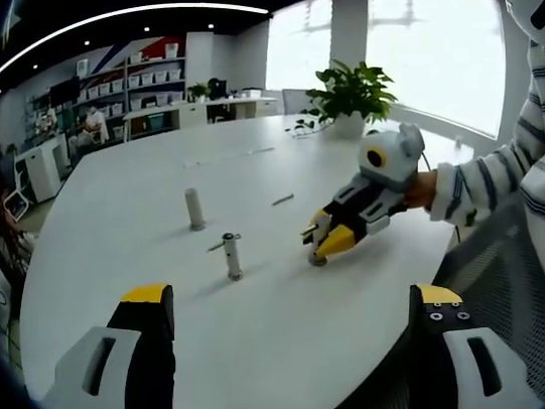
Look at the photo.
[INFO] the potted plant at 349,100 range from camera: 0.783 m
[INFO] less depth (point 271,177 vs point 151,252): point 151,252
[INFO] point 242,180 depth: 0.478 m
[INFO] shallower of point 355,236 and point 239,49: point 355,236
